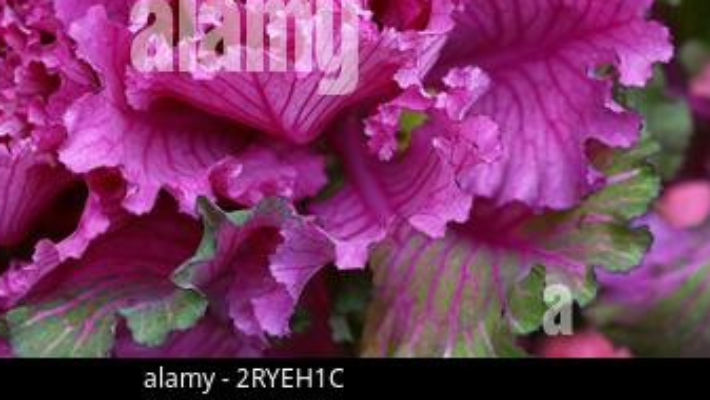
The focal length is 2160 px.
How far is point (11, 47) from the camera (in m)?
0.77
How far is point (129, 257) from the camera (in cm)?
77.2
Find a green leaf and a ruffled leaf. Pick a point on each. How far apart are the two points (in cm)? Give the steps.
Green leaf: at (500, 272), depth ≈ 77.9 cm
Ruffled leaf: at (550, 60), depth ≈ 77.7 cm
Offset across the image ≈ 7.9 cm
Depth offset = 77.9 − 77.7 = 0.2 cm
Straight-line distance = √(offset across the image² + depth offset²) = √(7.9² + 0.2²) = 7.9 cm
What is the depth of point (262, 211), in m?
0.73
